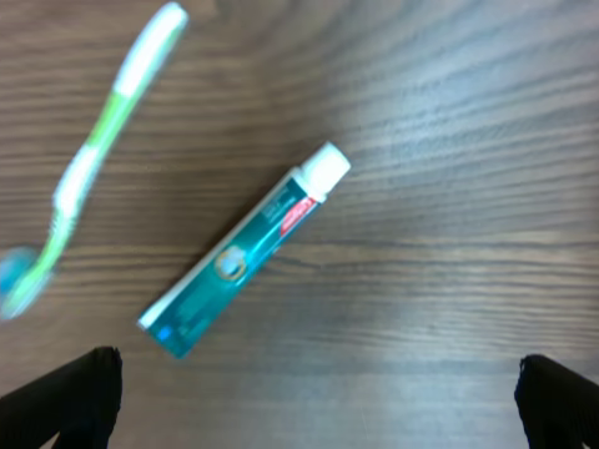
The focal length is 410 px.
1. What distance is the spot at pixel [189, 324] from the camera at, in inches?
8.7 in
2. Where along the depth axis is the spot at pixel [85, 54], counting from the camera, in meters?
0.208 m
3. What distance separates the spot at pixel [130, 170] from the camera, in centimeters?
21.8 cm
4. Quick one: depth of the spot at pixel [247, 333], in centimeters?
23.1 cm
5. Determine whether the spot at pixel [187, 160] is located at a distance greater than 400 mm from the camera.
no
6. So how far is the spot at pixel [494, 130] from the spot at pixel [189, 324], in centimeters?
18.6 cm
